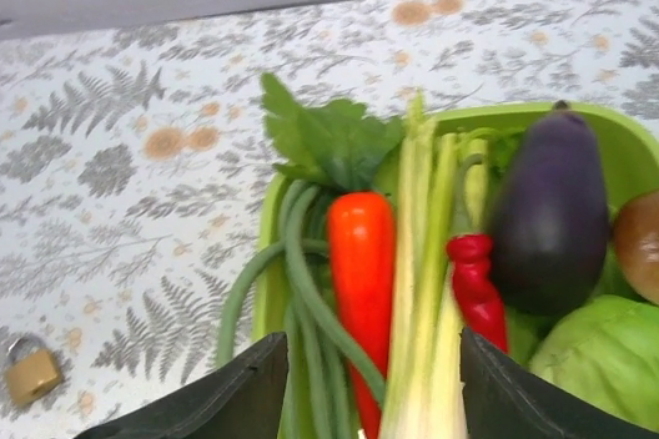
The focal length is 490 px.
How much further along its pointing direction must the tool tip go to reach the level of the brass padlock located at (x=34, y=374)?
Roughly 10 centimetres.
